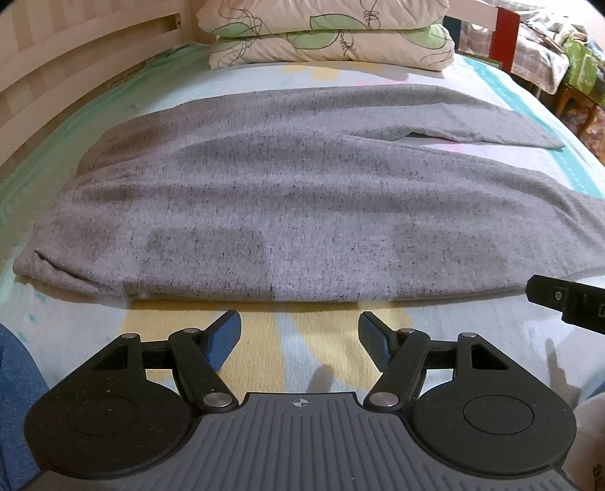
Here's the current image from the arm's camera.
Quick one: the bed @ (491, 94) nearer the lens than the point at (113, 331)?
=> nope
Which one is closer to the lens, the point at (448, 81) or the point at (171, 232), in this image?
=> the point at (171, 232)
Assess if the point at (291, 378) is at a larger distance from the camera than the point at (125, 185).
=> nope
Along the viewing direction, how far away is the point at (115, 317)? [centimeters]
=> roughly 18.7 centimetres
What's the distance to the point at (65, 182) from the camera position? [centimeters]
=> roughly 32.5 centimetres
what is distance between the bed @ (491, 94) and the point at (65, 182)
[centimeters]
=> roughly 93.5 centimetres
